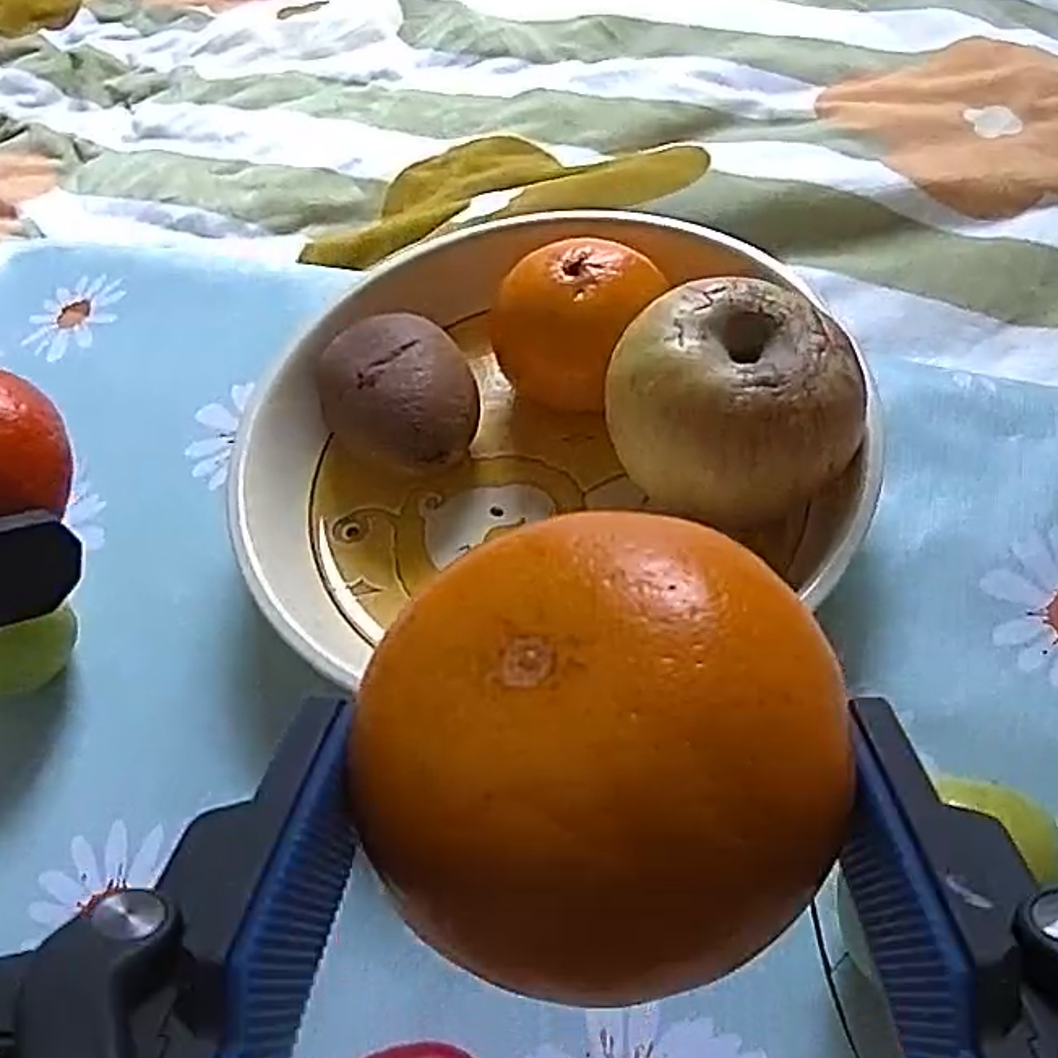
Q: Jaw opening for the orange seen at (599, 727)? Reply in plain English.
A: 0.051 meters, roughly.
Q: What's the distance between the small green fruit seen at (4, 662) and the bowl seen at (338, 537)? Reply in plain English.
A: Approximately 0.117 meters.
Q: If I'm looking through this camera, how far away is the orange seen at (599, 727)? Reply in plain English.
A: Its depth is about 0.089 meters.
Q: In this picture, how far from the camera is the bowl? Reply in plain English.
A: About 0.310 meters.
